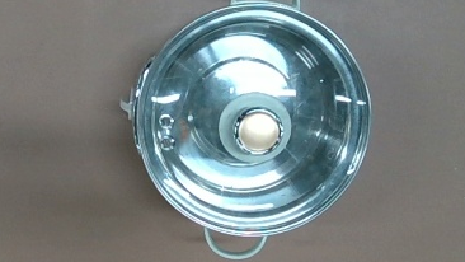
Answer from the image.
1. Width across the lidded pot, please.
about 24.1 centimeters
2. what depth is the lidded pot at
about 45.5 centimeters
